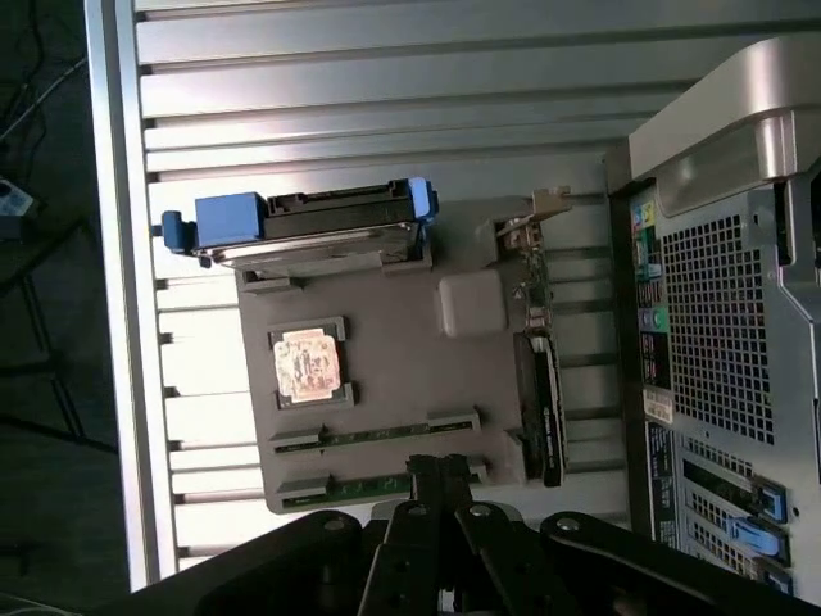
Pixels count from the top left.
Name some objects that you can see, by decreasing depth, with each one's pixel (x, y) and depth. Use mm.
- gray motherboard mockup: [354, 375]; 363 mm
- CPU chip: [307, 365]; 350 mm

